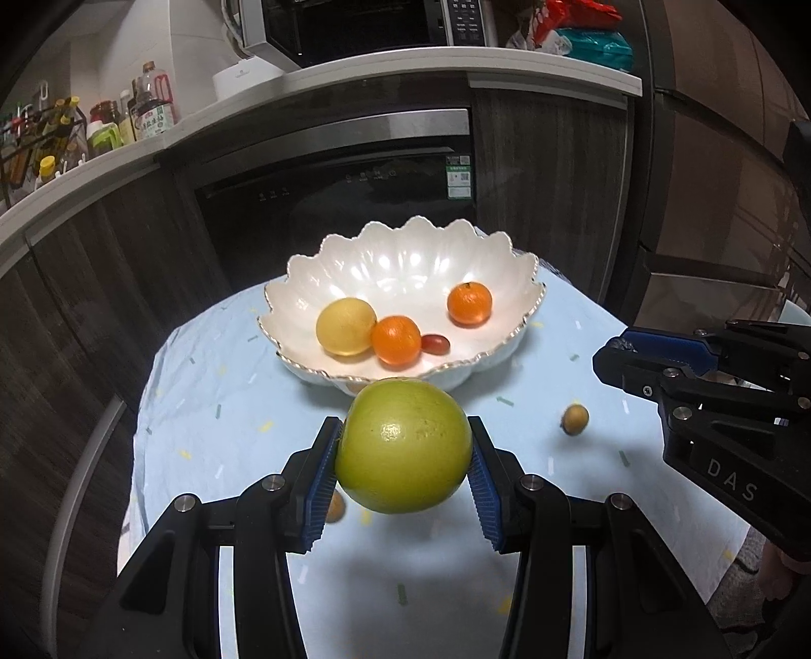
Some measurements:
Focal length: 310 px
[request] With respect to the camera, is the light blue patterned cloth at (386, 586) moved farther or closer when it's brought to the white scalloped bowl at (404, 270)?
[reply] Farther
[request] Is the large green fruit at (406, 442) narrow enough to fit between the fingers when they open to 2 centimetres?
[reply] No
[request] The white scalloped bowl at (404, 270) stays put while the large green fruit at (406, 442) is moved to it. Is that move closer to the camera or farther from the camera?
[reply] Farther
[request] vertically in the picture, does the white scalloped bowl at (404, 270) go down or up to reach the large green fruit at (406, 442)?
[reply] Down
